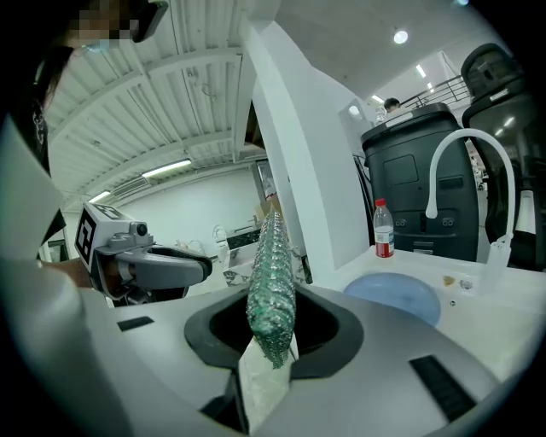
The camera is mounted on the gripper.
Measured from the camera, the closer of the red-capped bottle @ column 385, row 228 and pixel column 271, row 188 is the red-capped bottle @ column 385, row 228.
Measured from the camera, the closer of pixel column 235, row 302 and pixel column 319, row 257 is pixel column 235, row 302.
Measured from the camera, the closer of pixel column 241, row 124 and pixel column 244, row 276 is pixel column 244, row 276.
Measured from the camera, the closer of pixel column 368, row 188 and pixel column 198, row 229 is pixel column 368, row 188.
